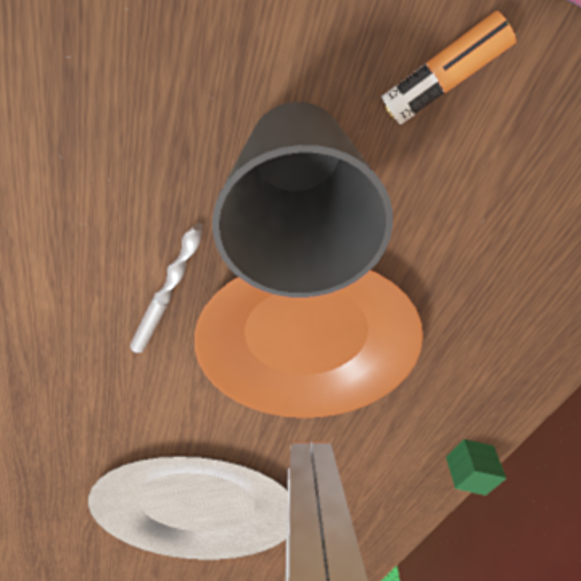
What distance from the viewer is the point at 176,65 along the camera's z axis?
254 millimetres

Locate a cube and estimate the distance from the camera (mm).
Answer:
(475, 467), 461 mm

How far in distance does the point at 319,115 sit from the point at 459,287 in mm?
177

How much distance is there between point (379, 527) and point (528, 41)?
1.768 ft

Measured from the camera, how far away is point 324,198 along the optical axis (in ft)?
0.942

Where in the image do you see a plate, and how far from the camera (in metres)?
(308, 346), 0.391 metres

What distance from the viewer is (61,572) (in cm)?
68.8

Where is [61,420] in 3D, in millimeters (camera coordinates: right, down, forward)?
(-218, 124, 458)

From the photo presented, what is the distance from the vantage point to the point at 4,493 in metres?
0.546

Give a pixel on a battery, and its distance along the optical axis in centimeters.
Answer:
(449, 66), 24.3 centimeters

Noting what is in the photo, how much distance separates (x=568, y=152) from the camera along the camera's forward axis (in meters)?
0.293

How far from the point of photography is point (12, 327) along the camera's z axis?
37.8cm

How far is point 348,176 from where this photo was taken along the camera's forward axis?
10.66 inches

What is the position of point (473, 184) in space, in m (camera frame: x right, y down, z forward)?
(0.113, -0.067, 0.305)

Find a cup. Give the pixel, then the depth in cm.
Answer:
[301,206], 29.0 cm

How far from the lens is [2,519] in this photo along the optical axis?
586 millimetres
